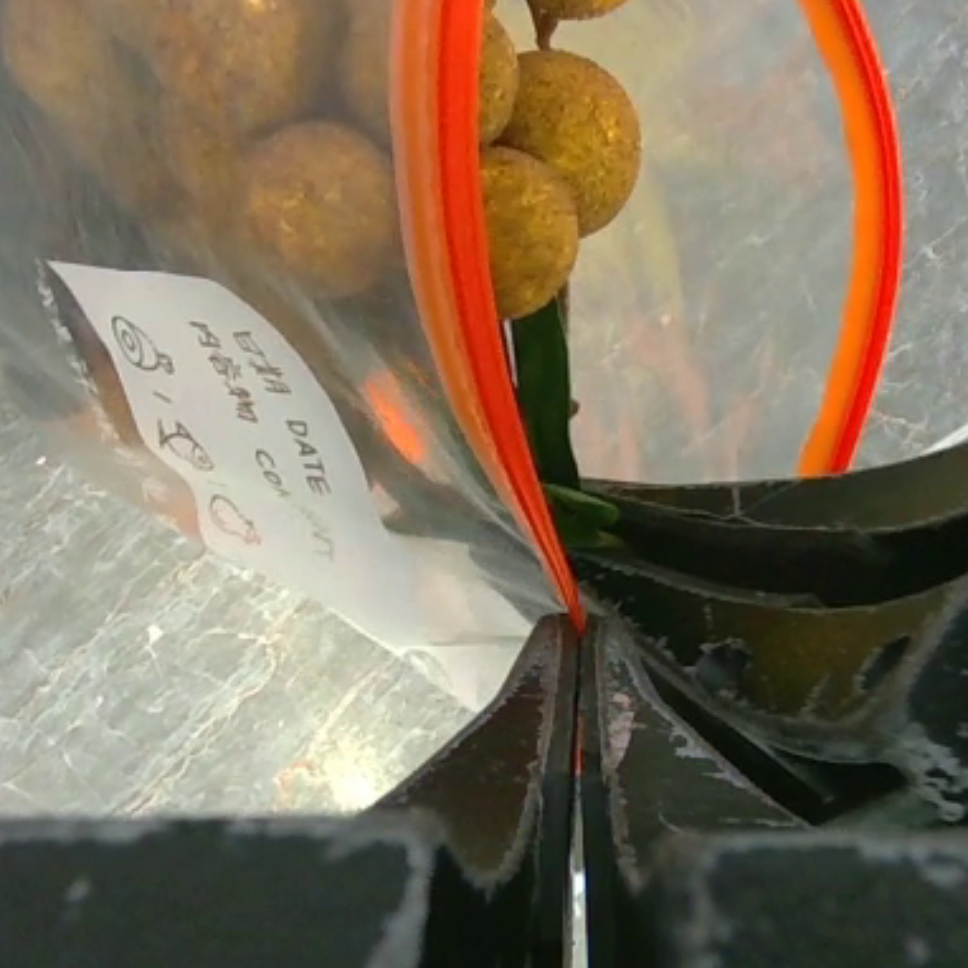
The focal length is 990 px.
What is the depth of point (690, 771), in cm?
8.6
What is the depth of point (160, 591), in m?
0.347
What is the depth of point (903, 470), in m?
0.144
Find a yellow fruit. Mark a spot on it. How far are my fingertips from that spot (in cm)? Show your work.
Where the fingertips would meet: at (577, 630), depth: about 14.9 cm
Yellow fruit: at (573, 122), depth: about 13.9 cm
Forward = object depth - fingertip depth = 13.9 - 14.9 = -1.0 cm
Right of the fingertips: about 0.0 cm
Down from the fingertips: about -7.3 cm
Straight-line distance = sqrt(forward^2 + right^2 + down^2) = sqrt((-1.0)^2 + 0.0^2 + (-7.3)^2) = 7.4 cm
